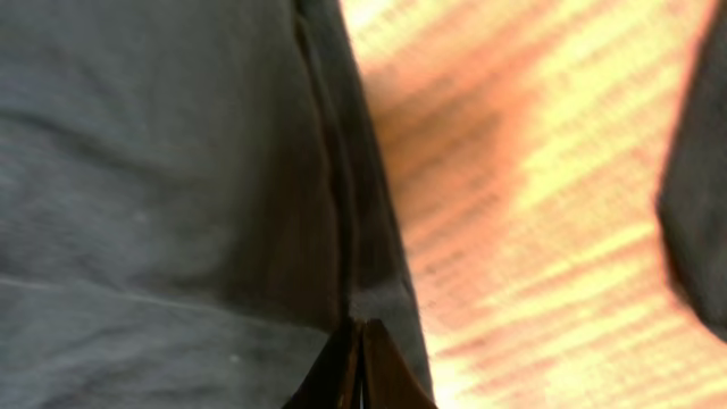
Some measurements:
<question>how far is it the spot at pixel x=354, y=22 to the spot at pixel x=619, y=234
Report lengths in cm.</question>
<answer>10.2 centimeters.</answer>
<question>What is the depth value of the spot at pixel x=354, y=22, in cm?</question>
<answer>10.0 centimeters.</answer>
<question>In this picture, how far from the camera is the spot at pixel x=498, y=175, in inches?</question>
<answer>4.3 inches.</answer>
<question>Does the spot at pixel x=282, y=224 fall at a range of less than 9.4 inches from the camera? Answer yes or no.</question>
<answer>Yes.</answer>
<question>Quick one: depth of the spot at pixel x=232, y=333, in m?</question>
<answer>0.130 meters.</answer>
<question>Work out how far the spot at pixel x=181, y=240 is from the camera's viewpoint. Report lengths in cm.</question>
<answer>12.1 centimeters.</answer>
